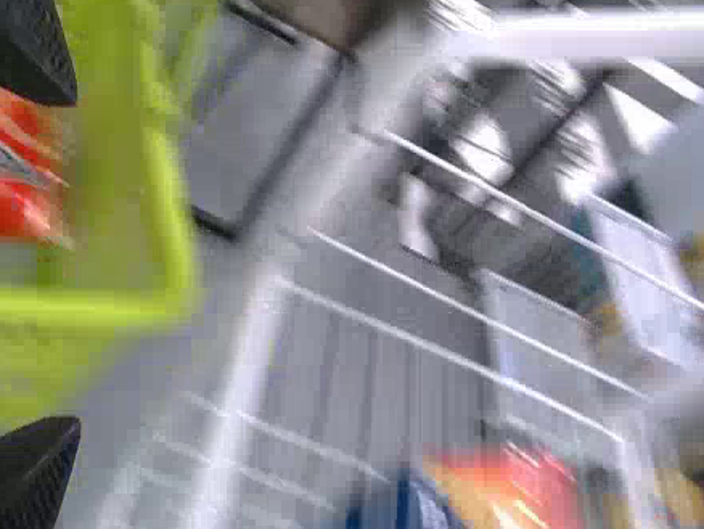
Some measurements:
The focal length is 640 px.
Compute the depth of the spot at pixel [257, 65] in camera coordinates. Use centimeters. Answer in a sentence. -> The distance from the camera to the spot at pixel [257, 65] is 229cm.
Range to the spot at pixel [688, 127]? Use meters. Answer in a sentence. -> From where the picture was taken, the spot at pixel [688, 127] is about 1.97m away.
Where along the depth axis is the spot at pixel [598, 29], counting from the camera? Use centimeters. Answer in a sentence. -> The spot at pixel [598, 29] lies at roughly 24cm from the camera.
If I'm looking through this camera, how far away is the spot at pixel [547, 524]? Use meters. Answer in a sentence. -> The distance between the lens and the spot at pixel [547, 524] is 0.35m.
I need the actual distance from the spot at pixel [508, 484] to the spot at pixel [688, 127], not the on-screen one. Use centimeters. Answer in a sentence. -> In the real scene, the spot at pixel [508, 484] and the spot at pixel [688, 127] are separated by 195cm, point to point.
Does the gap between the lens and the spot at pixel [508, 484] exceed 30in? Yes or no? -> no
